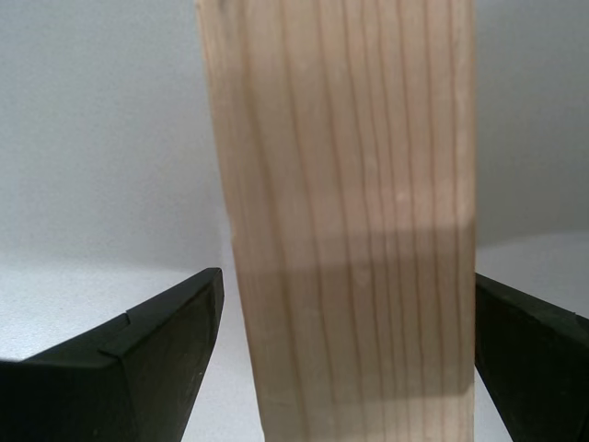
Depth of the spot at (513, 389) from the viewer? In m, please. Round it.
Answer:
0.08 m
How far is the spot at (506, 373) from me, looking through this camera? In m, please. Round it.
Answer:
0.08 m
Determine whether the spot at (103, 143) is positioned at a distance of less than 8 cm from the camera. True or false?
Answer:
false
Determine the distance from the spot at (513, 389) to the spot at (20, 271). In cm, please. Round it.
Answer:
15 cm
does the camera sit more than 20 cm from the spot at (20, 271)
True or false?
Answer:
false
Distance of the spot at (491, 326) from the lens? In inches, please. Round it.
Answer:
3 in
